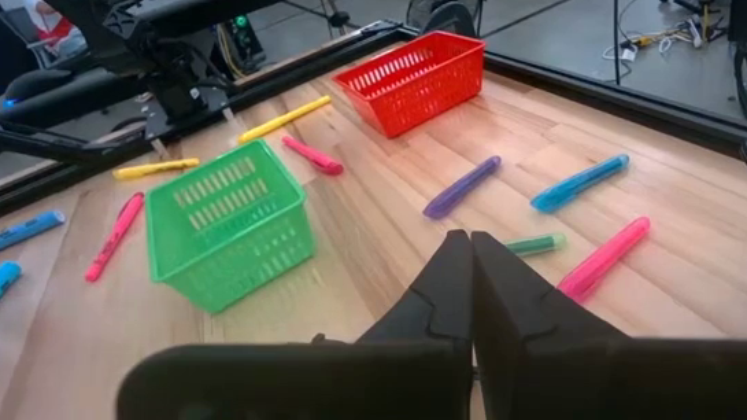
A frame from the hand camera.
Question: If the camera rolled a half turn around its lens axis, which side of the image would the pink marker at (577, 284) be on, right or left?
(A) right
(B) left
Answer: B

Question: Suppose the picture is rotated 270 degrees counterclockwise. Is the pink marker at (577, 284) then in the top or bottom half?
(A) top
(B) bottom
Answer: B

